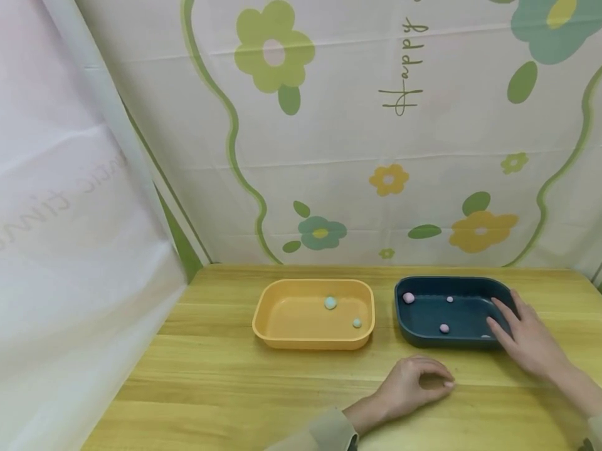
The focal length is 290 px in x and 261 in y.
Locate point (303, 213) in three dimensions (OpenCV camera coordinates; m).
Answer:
(0.008, -0.031, 0.684)

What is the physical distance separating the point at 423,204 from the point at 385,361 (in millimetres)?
369

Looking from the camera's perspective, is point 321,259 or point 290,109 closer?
point 290,109

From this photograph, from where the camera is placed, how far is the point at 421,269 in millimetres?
735

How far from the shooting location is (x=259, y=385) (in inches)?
21.80

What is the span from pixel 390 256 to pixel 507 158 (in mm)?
361

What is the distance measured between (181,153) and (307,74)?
0.320 metres

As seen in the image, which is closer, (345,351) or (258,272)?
(345,351)

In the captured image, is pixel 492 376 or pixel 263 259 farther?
pixel 263 259

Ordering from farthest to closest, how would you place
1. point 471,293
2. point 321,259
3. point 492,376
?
1. point 321,259
2. point 471,293
3. point 492,376

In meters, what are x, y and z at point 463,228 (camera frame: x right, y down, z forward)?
(0.376, 0.008, 0.633)

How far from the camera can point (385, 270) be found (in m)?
0.746

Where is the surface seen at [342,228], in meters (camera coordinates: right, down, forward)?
(0.102, 0.008, 0.706)

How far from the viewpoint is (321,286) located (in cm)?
71.6

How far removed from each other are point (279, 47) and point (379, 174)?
0.966 feet

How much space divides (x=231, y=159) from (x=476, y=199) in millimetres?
520

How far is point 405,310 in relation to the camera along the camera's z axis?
0.643 m

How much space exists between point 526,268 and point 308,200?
23.54 inches

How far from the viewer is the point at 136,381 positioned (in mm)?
603

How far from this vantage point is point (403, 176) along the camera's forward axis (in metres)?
0.569

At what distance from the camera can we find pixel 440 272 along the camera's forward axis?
0.712 metres

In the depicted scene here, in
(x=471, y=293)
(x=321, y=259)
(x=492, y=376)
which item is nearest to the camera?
(x=492, y=376)

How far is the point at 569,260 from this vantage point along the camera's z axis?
0.635 meters
